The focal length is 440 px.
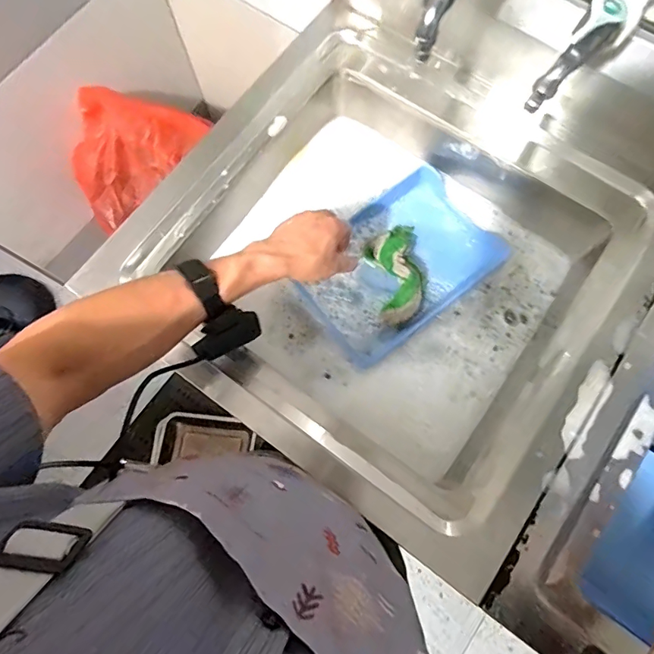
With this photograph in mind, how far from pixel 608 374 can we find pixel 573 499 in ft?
0.490

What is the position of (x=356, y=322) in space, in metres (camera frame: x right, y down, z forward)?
(0.045, -0.006, 0.659)

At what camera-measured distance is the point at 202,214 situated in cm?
58.4

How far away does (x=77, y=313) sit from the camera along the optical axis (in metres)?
0.358

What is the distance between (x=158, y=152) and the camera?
94.8 cm

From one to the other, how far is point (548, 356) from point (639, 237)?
20.7 cm

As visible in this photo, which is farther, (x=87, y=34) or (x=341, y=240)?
(x=87, y=34)

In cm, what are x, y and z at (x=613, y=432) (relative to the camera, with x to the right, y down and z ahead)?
(32.4, 11.9, 49.5)

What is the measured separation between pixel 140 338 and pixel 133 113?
70.4cm

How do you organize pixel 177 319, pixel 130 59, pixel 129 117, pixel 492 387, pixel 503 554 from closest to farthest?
pixel 177 319 < pixel 503 554 < pixel 492 387 < pixel 129 117 < pixel 130 59

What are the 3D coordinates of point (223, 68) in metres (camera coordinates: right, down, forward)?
(-0.310, -0.774, 1.311)

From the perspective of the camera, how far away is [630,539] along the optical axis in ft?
1.894

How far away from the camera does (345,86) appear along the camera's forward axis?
666mm

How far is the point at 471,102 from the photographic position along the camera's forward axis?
2.154ft

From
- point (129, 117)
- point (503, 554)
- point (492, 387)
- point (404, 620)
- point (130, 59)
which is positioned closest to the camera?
point (404, 620)

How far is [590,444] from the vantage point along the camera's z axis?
489 mm

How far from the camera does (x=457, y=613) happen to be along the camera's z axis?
128.2cm

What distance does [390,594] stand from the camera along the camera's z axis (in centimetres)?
33.3

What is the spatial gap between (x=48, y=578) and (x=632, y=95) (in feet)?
2.987

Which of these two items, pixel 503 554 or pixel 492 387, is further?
pixel 492 387

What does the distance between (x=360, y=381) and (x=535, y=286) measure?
305mm

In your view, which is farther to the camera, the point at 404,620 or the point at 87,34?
the point at 87,34

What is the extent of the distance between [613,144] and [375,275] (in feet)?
1.508
